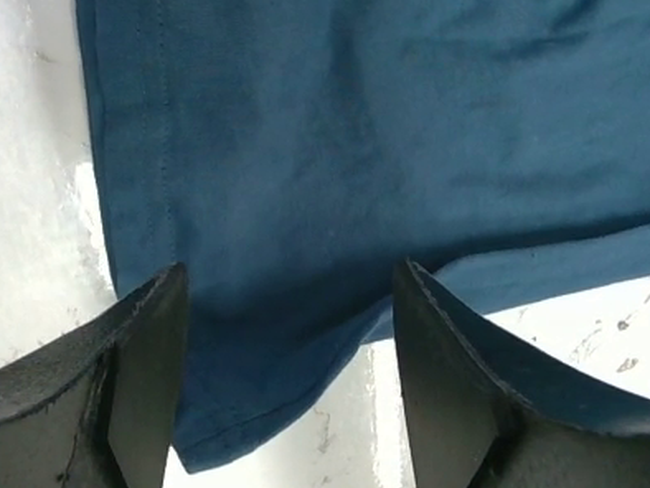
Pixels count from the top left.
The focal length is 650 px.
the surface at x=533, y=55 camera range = 0.213 metres
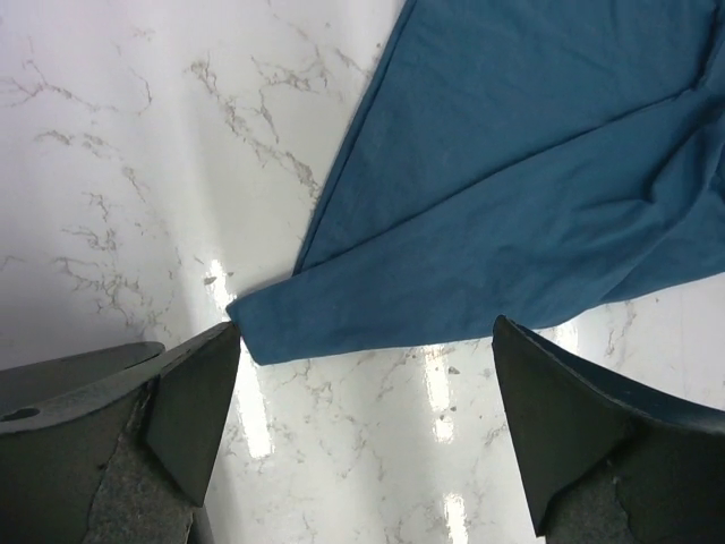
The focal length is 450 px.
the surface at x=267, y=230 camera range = 0.323 metres
